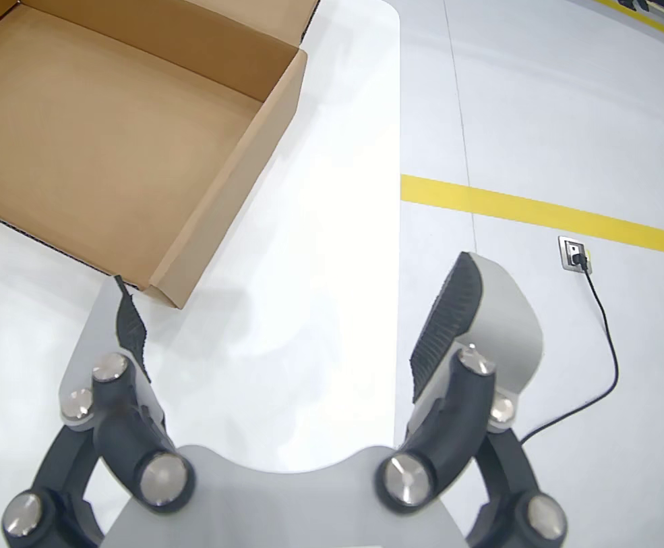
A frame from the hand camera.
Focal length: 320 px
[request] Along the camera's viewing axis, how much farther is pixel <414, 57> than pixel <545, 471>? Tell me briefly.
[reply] Approximately 0.241 m.
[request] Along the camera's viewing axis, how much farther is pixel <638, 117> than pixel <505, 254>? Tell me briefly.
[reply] Approximately 0.311 m.
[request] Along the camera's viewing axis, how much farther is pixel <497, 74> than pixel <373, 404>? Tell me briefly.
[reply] Approximately 0.822 m.
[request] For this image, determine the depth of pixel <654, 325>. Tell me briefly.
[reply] Its depth is about 0.927 m.
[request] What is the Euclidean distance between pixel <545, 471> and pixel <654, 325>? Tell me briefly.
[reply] About 0.543 m, straight-line.
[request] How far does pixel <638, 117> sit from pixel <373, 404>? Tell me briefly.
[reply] Best guess: 1.640 m.
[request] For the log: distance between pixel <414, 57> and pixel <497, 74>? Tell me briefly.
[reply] Straight line: 0.303 m.
